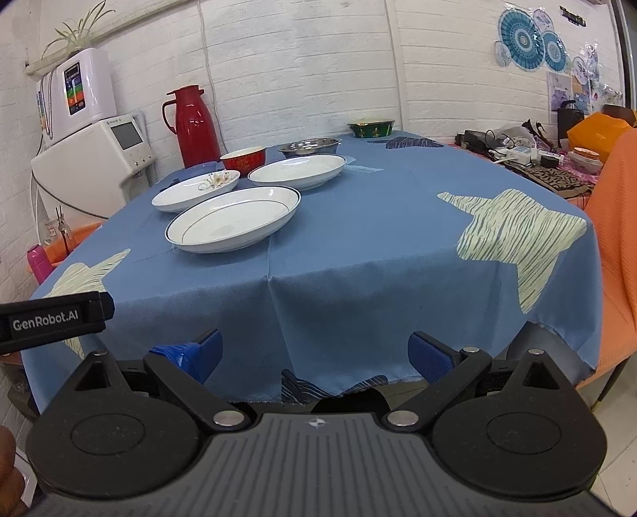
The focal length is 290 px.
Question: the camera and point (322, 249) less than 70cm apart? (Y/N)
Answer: Y

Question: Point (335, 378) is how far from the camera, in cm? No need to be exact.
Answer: ~31cm

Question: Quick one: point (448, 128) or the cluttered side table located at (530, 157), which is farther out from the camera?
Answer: point (448, 128)

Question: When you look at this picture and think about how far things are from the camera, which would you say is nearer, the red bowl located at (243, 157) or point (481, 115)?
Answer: the red bowl located at (243, 157)

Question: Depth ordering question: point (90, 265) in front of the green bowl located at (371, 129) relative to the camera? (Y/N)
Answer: Y

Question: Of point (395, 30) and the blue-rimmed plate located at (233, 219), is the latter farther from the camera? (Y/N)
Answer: N

